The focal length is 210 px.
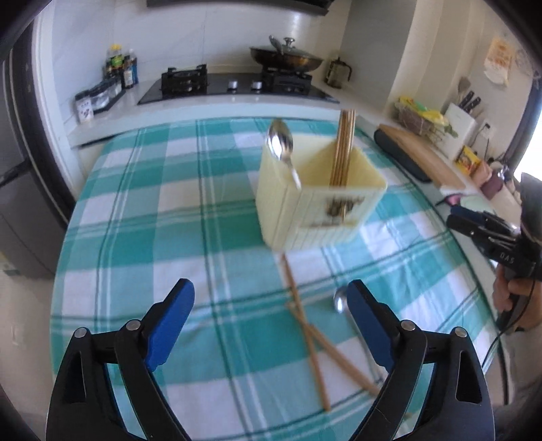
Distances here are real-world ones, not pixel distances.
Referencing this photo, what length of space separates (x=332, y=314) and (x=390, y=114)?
961 millimetres

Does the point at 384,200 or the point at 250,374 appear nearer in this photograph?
the point at 250,374

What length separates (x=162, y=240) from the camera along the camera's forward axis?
290mm

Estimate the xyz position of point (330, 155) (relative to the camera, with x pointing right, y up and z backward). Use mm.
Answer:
(102, 115, -326)

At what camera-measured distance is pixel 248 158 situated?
1.475 ft

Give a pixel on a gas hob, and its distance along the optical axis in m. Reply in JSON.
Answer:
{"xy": [234, 86], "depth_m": 0.602}

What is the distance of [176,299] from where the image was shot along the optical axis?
0.293 ft

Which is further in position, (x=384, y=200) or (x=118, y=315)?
(x=384, y=200)

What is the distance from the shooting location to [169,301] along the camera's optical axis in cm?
8.6

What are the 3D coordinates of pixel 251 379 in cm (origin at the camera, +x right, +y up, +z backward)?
(-2.0, -17.8, -19.2)

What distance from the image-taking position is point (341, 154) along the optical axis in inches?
12.26

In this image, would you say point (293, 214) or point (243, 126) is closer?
point (293, 214)

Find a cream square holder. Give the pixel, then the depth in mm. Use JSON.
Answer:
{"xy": [318, 207], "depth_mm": 242}

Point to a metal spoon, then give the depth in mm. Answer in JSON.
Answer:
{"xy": [280, 142], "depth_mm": 278}

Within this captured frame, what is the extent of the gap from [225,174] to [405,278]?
15.65 inches

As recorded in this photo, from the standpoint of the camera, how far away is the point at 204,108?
0.518 meters

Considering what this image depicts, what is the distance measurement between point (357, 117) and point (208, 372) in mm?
850

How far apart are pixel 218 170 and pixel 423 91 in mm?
1035

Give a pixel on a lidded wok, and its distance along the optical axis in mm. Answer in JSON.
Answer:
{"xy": [286, 59], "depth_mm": 595}

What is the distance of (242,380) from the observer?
19.0 cm

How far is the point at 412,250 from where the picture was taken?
1.150 ft
